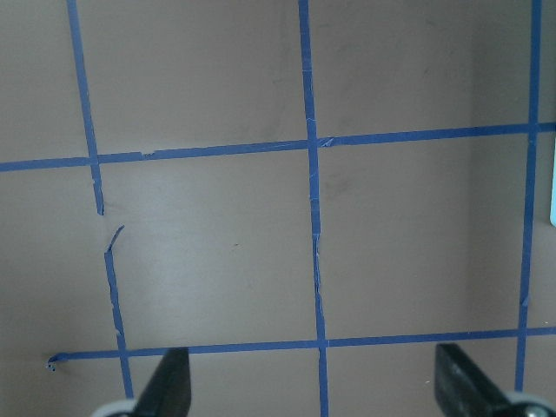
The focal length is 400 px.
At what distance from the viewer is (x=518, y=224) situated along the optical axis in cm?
45.6

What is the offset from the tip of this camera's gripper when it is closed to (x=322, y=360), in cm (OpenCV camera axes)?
(3.8, 13.2, 33.6)

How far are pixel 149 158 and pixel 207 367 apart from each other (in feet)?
0.87

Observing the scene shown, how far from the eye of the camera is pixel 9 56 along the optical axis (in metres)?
0.43

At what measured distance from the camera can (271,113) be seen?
17.25 inches

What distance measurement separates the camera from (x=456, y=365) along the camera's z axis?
12.9cm

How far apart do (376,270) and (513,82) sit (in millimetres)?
252

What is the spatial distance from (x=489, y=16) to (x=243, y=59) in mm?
259

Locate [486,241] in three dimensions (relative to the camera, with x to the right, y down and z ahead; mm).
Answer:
(234, 41, 461)

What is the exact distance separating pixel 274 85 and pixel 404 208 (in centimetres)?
19.8

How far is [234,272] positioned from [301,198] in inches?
4.65

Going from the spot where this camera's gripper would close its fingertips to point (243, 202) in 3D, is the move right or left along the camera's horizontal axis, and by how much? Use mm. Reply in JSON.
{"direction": "left", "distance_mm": 56}

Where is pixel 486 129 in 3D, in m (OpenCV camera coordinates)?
(0.221, -0.084, 0.436)

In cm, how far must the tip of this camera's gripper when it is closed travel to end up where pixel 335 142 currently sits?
31.5

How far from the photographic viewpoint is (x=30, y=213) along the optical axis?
46.6 cm

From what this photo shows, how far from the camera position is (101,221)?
0.47 m

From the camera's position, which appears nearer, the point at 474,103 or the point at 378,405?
the point at 474,103

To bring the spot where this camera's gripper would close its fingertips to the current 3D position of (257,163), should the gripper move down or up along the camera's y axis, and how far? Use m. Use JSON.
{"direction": "up", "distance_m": 0.107}

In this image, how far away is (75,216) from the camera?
0.47 meters

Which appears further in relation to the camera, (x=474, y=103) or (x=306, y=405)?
(x=306, y=405)

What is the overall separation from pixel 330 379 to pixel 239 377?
0.374 ft

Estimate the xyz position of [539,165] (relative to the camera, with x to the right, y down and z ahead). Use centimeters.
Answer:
(28.4, -4.5, 44.2)

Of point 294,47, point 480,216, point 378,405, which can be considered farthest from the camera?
point 378,405

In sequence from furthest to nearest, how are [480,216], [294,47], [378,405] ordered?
[378,405] → [480,216] → [294,47]

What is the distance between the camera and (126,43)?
1.400 feet

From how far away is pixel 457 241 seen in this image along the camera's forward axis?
46.2 centimetres
